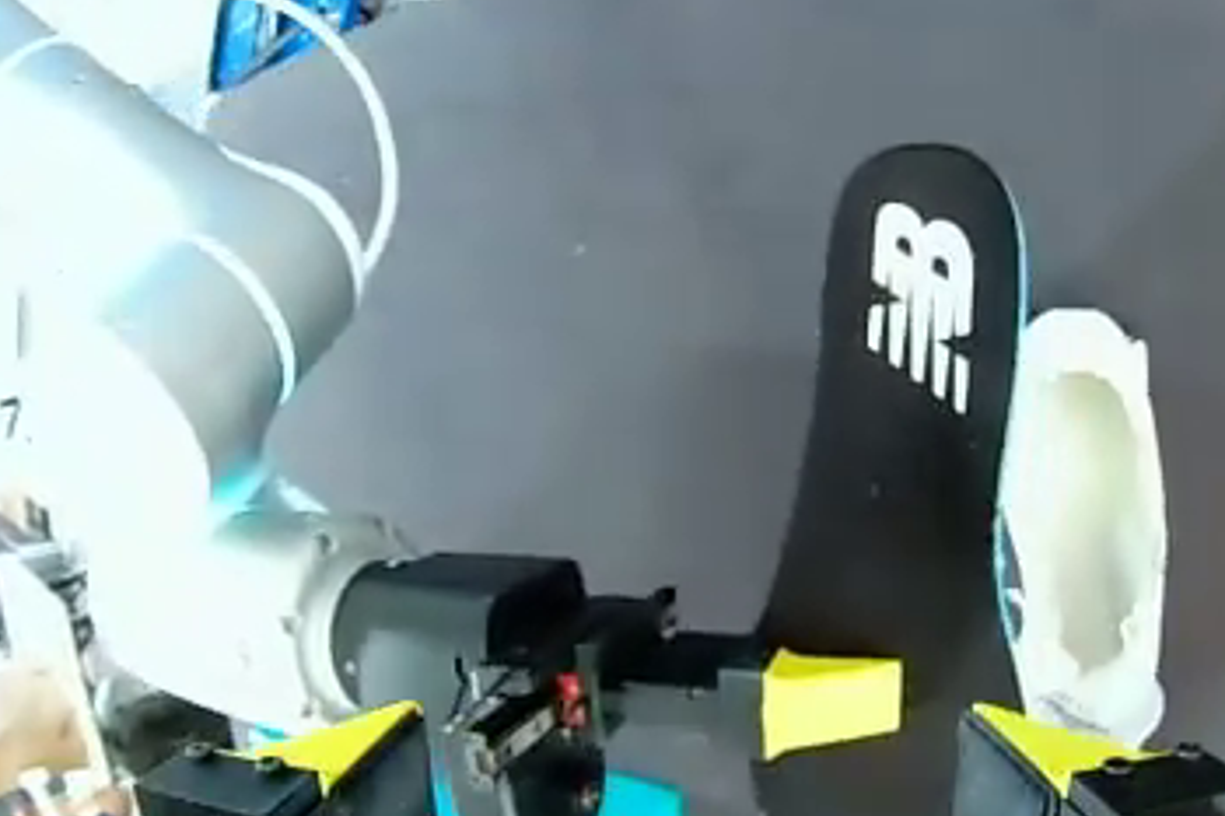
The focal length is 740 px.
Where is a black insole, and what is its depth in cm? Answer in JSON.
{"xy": [887, 551], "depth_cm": 18.7}
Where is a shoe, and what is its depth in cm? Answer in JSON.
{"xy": [1079, 488], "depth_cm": 32.6}
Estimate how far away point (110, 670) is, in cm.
189.0
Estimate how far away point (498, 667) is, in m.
0.189
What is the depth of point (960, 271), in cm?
18.0
